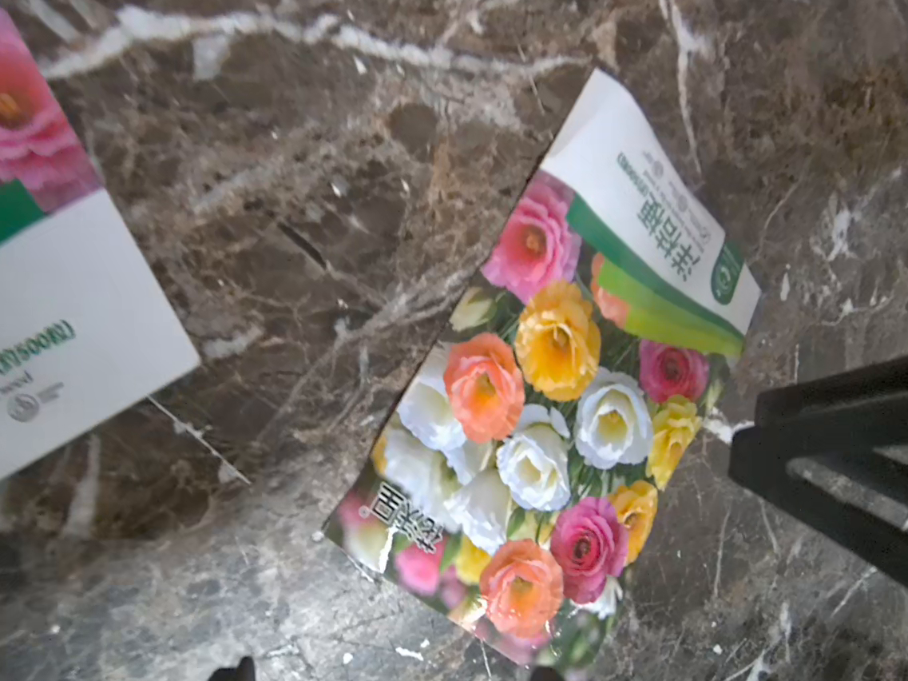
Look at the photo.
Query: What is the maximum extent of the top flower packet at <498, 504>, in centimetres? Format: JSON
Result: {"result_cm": 17.0}
